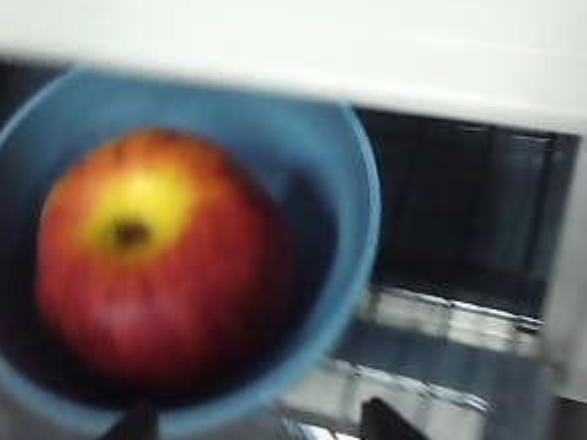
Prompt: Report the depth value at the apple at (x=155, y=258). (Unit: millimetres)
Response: 228 mm

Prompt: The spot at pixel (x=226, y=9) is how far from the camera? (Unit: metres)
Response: 0.178 m

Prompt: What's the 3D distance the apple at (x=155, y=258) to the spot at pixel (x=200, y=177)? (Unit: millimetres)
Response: 24 mm

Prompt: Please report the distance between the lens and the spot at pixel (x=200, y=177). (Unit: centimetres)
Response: 23.4 cm

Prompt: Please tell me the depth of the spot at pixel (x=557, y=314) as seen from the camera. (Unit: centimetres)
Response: 25.0 cm

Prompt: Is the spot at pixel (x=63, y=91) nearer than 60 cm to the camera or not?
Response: yes

